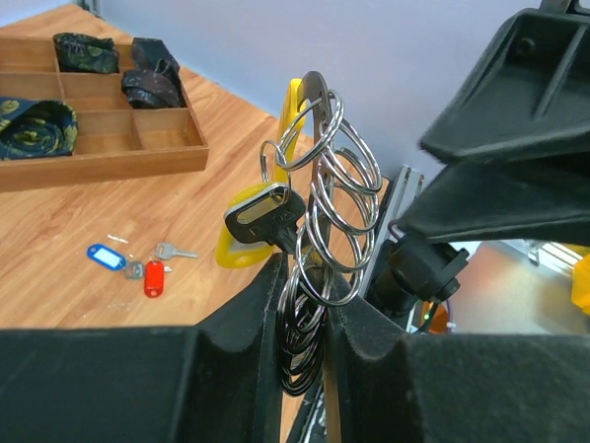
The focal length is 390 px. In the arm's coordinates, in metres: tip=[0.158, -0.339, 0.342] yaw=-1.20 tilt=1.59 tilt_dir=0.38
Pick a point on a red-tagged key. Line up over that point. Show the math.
Red-tagged key: pixel (154, 274)
Going straight down, the gripper lands at: (205, 440)
Offset right in the image ≈ -0.097 m
Offset up in the image ≈ 0.167 m
Image right, in the arm's axes = (cos(yaw), sin(yaw)) = (cos(-1.20), sin(-1.20)) = (0.362, -0.932)
Image up, in the arm's axes = (-sin(yaw), cos(yaw)) = (0.932, 0.362)
Move = offset right * image right + offset up * image up = -0.097 * (0.362, -0.932) + 0.167 * (0.932, 0.362) = (0.121, 0.151) m
New position = tip + move = (0.158, -0.339) + (0.121, 0.151) = (0.279, -0.188) m
Distance to move = sqrt(0.121^2 + 0.151^2) = 0.193 m
Lined up already (within 0.02 m)? 0.193 >= 0.02, so no
